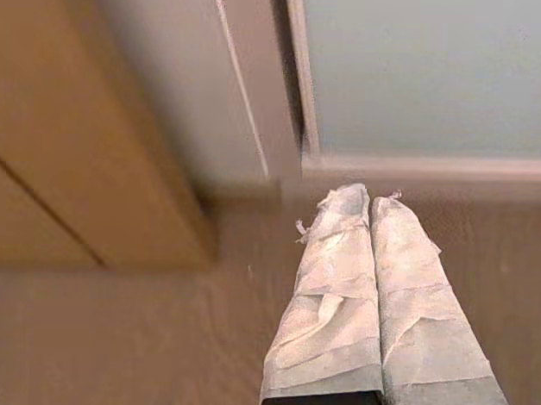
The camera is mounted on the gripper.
depth reading for the spot at pixel <229, 230>: 0.81 m
real distance the spot at pixel <22, 387> to the spot at pixel <521, 85>: 0.72 m
camera depth of the spot at pixel <282, 165>: 0.76 m
distance between the spot at pixel <176, 256> and the spot at pixel <229, 230>: 0.10 m
true distance the spot at pixel <20, 203> to the spot at pixel <431, 15>: 0.47 m
closer one (the spot at pixel <521, 85>, the spot at pixel <176, 256>): The spot at pixel <521, 85>
the spot at pixel <22, 387> depth estimate: 0.74 m
